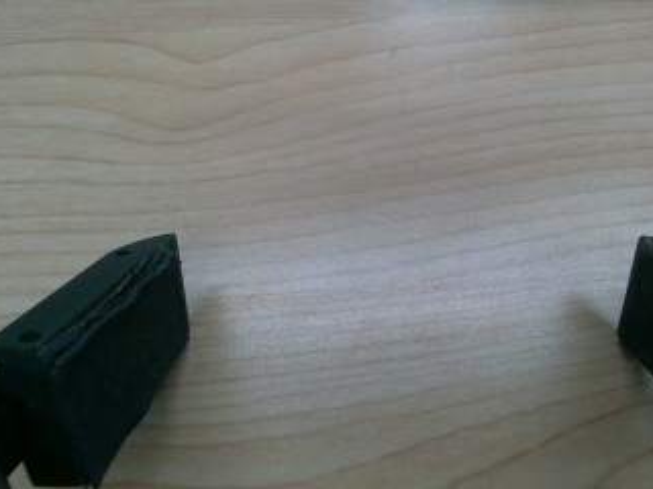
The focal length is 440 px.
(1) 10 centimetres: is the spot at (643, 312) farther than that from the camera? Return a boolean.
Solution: false
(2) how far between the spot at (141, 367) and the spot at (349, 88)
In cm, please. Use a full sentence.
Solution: Between the spot at (141, 367) and the spot at (349, 88), the distance is 9.5 centimetres.
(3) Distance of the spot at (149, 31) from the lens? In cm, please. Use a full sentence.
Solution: Judging by eye, the spot at (149, 31) is 14.7 centimetres from the camera.
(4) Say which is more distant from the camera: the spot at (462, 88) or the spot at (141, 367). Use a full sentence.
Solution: Seen from the camera, of the spot at (462, 88) and the spot at (141, 367) the further one is the spot at (462, 88).
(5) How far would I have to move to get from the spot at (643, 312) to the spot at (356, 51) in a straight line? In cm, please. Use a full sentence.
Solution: Between the spot at (643, 312) and the spot at (356, 51), the distance is 10.6 centimetres.
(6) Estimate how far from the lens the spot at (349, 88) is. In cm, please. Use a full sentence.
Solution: The spot at (349, 88) is at a depth of 13.2 centimetres.
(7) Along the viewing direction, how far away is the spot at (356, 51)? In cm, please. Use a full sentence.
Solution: Judging by eye, the spot at (356, 51) is 13.7 centimetres from the camera.
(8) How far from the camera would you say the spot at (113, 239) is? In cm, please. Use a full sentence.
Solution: The camera is separated from the spot at (113, 239) by 11.7 centimetres.
